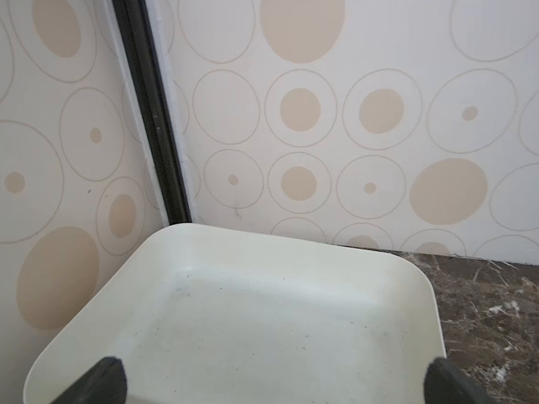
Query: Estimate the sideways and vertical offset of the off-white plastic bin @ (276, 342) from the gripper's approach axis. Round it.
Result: 1 centimeter right, 22 centimeters down
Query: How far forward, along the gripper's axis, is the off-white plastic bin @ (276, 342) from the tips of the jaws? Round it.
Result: About 20 centimeters
